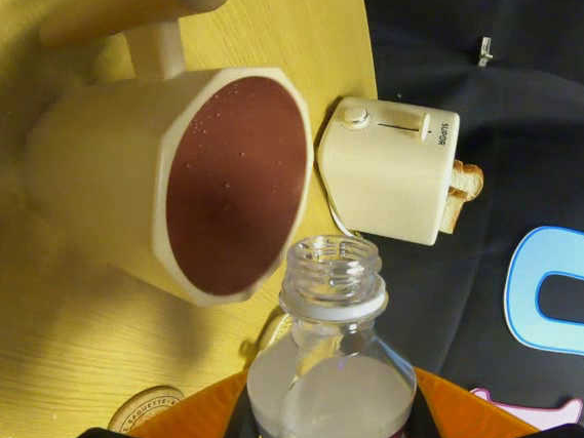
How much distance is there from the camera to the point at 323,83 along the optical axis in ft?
1.305

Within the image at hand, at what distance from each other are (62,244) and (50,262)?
1.2 cm

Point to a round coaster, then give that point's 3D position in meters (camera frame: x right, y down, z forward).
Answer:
(146,407), at (-0.111, 0.151, 0.189)

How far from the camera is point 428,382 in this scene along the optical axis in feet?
0.361

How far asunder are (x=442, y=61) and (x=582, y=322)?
2.922 feet

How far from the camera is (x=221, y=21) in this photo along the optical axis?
20.5 cm

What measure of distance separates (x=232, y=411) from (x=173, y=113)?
10.8 cm

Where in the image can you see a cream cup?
(164, 178)

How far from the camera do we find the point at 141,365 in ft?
0.623

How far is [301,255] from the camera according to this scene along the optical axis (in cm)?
10.0

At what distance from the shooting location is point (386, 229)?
47.4 centimetres

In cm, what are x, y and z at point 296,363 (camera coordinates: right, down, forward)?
(0.0, 5.5, 10.3)

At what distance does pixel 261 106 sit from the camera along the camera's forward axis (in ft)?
0.370

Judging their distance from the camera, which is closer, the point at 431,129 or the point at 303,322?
the point at 303,322

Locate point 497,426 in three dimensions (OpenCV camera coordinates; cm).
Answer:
(6.1, 7.4, 7.0)

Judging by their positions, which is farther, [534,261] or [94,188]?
[534,261]

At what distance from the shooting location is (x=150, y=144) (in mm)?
72

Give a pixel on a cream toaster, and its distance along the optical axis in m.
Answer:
(391, 169), 0.350 m

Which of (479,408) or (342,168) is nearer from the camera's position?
(479,408)

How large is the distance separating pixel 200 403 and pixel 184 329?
0.138m
